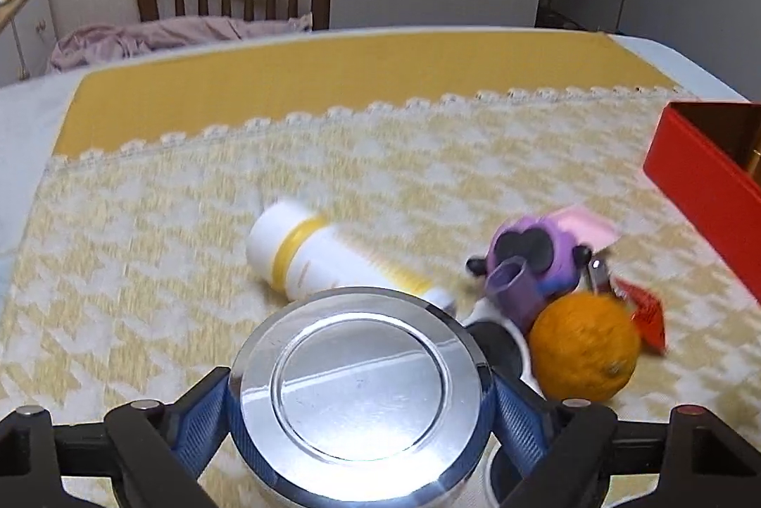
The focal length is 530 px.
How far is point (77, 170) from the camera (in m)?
0.371
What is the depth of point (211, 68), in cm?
49.8
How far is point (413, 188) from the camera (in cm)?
36.3
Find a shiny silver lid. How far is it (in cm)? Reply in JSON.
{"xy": [359, 392], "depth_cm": 13.2}
